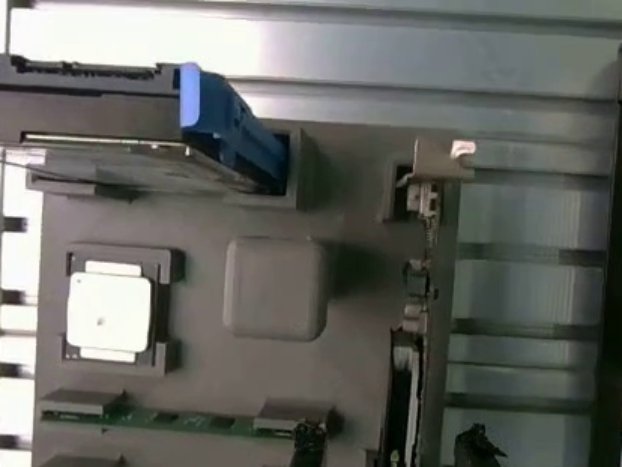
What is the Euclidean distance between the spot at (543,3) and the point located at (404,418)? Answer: 22.3 cm.
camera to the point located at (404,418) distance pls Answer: 22.9 cm.
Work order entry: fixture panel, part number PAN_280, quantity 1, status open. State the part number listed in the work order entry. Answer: PAN_280
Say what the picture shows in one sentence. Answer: The picture shows computer hardware parts held in a dark grey fixture over a ridged metal surface.
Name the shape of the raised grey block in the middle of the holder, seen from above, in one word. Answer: Square
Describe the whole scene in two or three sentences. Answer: A dark grey holder with fitted recesses carries several computer parts, including a silver processor, a green circuit board strip and a part with a blue piece on its end. A plain raised block sits near the middle of the holder. Metallic, ridged surfaces are visible around and beneath it.
